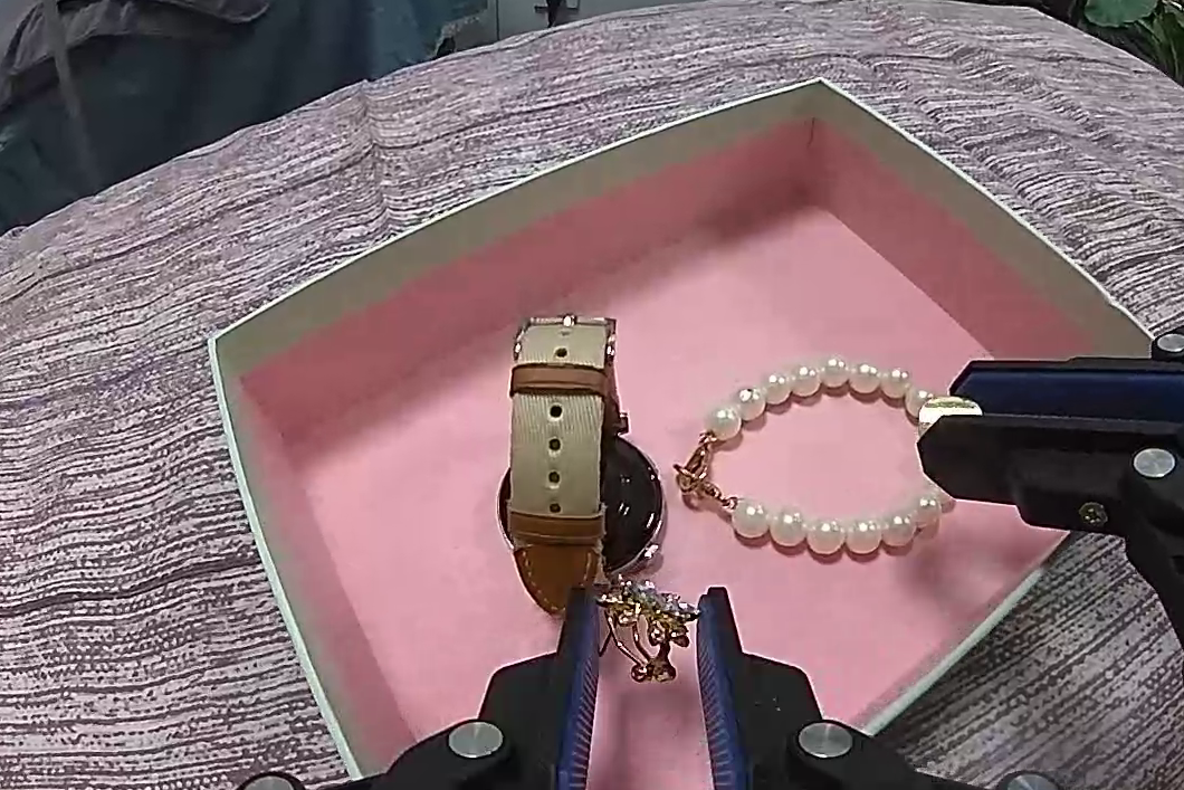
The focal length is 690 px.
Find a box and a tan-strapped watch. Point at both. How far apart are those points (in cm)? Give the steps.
Box: pixel (742, 241), depth ≈ 22.1 cm
Tan-strapped watch: pixel (567, 418), depth ≈ 12.0 cm
Difference in the image plane ≈ 7.6 cm
Depth difference = 22.1 - 12.0 = 10.1 cm
Distance = sqrt(difference in the image plane^2 + depth difference^2) = sqrt(7.6^2 + 10.1^2) = 12.6 cm
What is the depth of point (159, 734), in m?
0.13
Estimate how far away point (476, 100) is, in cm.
27.6
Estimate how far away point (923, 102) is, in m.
0.28
